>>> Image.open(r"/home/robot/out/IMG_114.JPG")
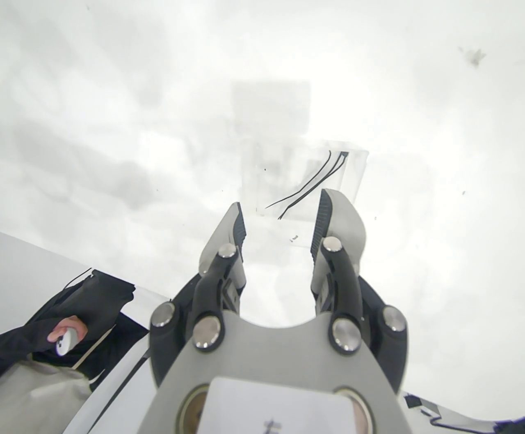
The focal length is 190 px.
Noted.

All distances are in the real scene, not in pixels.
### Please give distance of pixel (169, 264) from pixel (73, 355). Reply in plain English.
I get 70.0 centimeters.

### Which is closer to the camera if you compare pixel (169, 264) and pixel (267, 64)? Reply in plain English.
Pixel (267, 64) is closer to the camera.

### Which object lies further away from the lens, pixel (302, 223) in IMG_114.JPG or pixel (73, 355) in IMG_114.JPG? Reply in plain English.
The farther one is pixel (73, 355) in IMG_114.JPG.

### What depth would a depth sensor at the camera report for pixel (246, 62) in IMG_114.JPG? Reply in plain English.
14.8 centimeters or so.

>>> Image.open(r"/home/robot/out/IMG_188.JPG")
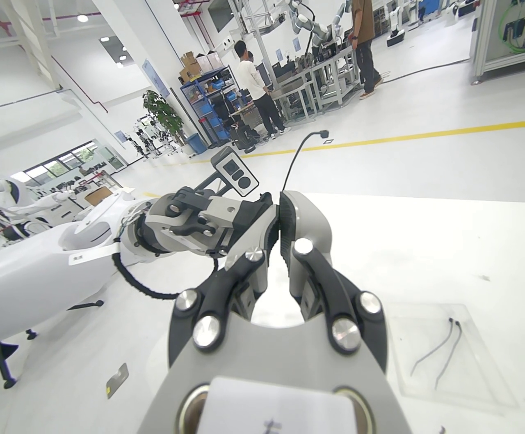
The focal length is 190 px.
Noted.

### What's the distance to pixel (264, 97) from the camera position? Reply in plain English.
I'd estimate 330.0 centimeters.

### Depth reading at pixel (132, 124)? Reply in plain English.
Somewhere near 592.4 centimeters.

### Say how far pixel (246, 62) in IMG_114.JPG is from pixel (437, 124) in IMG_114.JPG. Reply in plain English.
roughly 16.5 centimeters

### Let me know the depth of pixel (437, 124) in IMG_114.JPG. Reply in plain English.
About 15.1 centimeters from the camera.

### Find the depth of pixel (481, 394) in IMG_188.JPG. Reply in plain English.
Pixel (481, 394) in IMG_188.JPG sits about 20.1 centimeters away.

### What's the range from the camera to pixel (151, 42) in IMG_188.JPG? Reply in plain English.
It's about 399.6 centimeters away.

